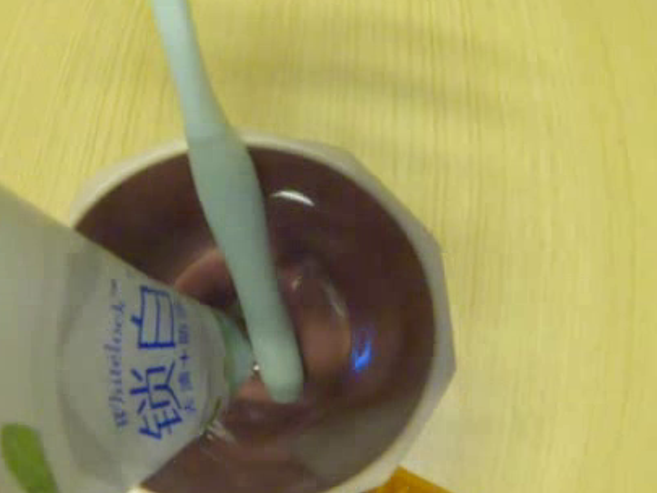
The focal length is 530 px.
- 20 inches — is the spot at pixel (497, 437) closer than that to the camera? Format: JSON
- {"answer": true}
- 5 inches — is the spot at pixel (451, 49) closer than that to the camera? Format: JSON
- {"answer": false}
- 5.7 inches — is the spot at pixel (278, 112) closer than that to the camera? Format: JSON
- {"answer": false}
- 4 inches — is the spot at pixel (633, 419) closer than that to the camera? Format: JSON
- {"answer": false}
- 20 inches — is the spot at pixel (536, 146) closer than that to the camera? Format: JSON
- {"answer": true}
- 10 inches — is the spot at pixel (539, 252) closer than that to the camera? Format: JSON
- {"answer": true}
